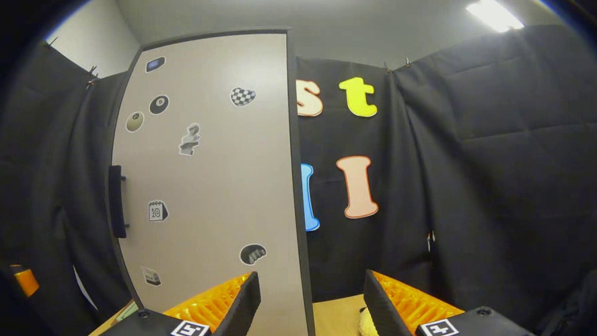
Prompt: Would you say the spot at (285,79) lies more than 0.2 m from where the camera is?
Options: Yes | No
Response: Yes

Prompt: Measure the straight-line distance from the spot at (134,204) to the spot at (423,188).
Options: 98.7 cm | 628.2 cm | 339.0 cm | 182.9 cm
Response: 98.7 cm

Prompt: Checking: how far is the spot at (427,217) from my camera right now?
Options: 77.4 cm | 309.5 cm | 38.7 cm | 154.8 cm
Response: 77.4 cm

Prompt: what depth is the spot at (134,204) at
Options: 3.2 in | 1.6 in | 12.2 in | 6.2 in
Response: 12.2 in

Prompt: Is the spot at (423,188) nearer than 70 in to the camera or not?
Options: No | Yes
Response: Yes

